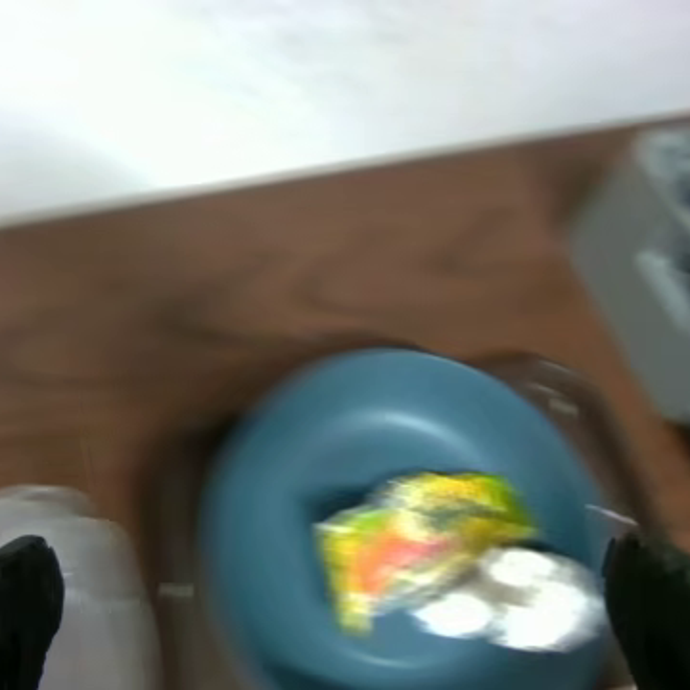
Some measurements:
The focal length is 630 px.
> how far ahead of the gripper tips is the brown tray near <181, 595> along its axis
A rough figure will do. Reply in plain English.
16 cm from the fingertips.
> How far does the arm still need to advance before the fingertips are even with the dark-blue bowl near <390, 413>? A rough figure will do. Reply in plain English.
That'd be 25 cm.
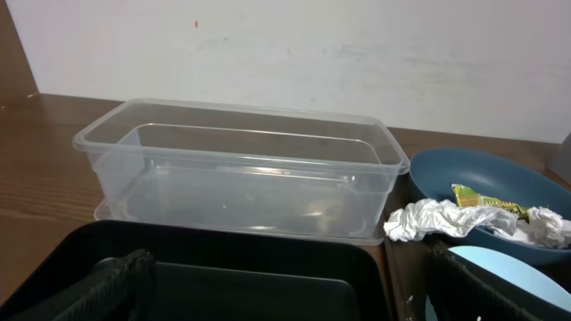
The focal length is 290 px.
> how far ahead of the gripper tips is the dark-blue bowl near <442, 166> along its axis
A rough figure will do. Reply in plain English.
32 cm from the fingertips.
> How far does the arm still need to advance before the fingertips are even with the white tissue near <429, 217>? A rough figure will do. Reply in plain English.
That'd be 18 cm.
